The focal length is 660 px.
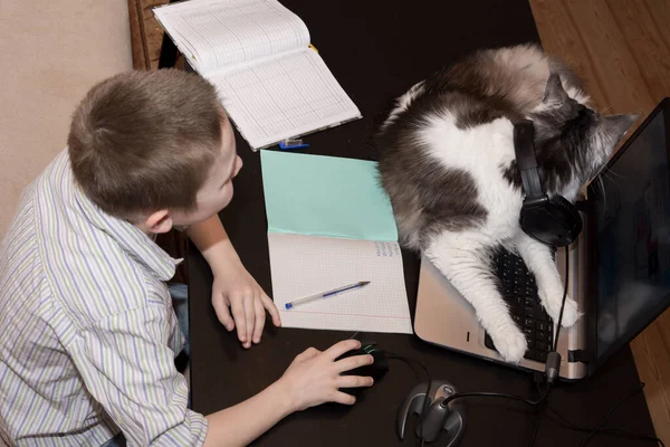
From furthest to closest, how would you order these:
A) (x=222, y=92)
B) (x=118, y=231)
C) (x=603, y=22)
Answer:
(x=603, y=22) → (x=222, y=92) → (x=118, y=231)

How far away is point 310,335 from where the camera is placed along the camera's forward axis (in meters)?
1.10

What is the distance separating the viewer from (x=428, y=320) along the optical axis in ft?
3.76

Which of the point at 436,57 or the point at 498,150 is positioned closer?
the point at 498,150

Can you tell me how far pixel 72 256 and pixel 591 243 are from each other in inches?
37.0

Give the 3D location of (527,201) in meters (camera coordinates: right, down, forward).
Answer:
(0.34, -0.04, 1.18)

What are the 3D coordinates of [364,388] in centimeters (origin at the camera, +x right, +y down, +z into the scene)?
(5, 26, 106)

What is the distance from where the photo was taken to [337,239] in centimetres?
123

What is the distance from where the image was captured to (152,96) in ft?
2.90

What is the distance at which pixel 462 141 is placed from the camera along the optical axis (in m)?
1.32

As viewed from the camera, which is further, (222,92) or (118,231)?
(222,92)

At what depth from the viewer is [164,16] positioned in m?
1.46

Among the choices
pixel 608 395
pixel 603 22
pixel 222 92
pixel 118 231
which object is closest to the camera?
pixel 118 231

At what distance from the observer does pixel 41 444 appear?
1121 millimetres

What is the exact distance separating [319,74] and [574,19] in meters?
1.91

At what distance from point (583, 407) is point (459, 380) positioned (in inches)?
8.6

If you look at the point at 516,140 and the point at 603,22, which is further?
the point at 603,22

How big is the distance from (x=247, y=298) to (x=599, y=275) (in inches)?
25.5

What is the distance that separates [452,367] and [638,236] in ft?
1.21

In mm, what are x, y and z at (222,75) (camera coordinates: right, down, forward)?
(-237, -312, 1396)

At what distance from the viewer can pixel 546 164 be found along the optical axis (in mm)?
1254

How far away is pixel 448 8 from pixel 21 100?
3.63 ft

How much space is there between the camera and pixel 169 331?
102 cm
